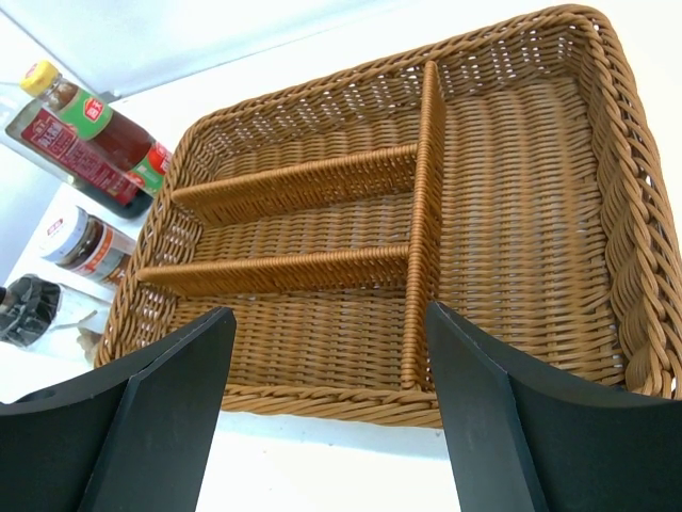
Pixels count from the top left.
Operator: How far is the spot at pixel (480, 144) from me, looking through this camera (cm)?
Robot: 33.8 cm.
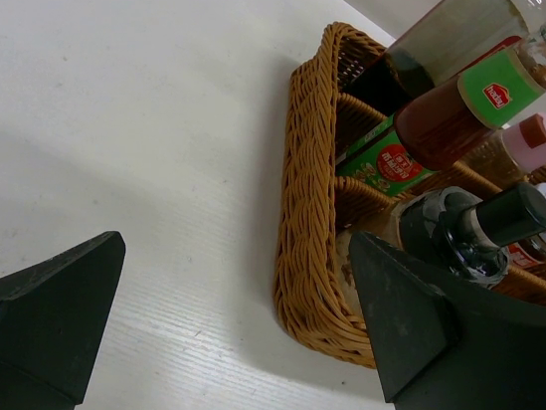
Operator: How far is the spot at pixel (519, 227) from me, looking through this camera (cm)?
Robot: 18.2 cm.
